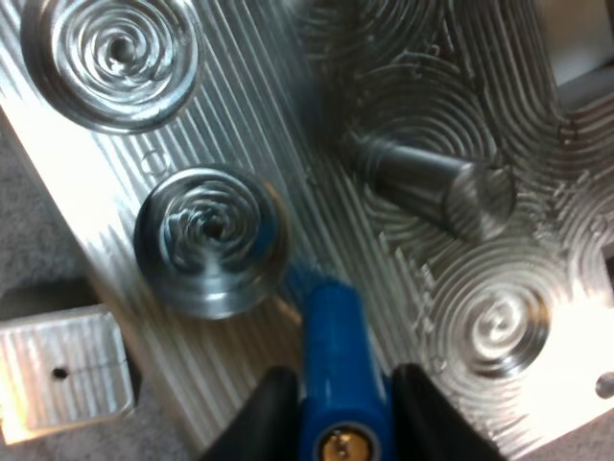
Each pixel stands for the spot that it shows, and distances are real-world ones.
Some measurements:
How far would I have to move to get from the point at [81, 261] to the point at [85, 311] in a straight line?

~1.4 inches

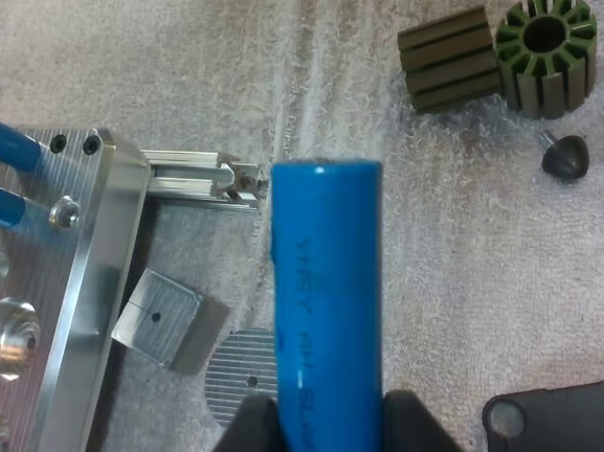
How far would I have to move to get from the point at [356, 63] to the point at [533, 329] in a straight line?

~6.5 inches

